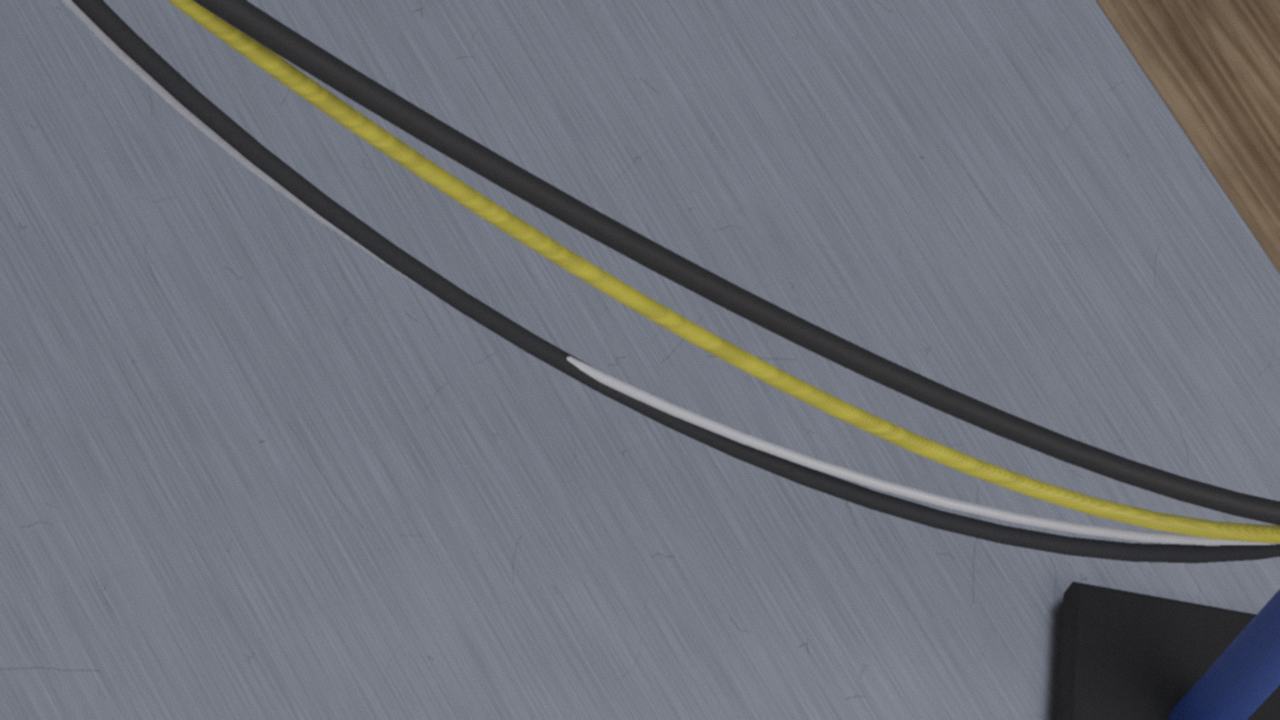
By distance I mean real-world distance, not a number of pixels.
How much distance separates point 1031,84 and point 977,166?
0.045 m

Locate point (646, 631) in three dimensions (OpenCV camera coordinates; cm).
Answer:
(0.2, 9.4, 137.5)

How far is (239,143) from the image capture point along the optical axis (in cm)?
109.0

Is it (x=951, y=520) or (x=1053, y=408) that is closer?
(x=951, y=520)

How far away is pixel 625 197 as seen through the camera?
1.451 m

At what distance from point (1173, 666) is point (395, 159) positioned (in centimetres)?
43.0

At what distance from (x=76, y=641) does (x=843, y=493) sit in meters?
0.272

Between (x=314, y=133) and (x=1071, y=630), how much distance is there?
0.325 m

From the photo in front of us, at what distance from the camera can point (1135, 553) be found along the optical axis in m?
1.264

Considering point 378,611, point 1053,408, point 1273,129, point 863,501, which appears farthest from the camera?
point 1273,129

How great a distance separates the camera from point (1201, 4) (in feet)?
8.668

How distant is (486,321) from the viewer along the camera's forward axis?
1166mm

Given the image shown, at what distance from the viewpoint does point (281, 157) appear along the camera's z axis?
4.687 ft

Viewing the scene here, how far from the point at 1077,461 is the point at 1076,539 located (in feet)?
0.211

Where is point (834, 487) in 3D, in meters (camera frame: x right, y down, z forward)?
(0.061, 0.040, 1.243)

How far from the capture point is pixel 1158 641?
1398mm

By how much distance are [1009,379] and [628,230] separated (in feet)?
1.189

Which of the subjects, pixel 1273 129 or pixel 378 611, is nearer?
pixel 378 611

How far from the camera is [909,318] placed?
1.453m

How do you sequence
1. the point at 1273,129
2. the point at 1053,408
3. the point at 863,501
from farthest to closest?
the point at 1273,129, the point at 1053,408, the point at 863,501

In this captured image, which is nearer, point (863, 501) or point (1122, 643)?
point (863, 501)

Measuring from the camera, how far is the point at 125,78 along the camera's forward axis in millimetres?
1430

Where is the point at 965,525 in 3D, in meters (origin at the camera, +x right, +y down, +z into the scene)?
(0.103, 0.053, 1.259)
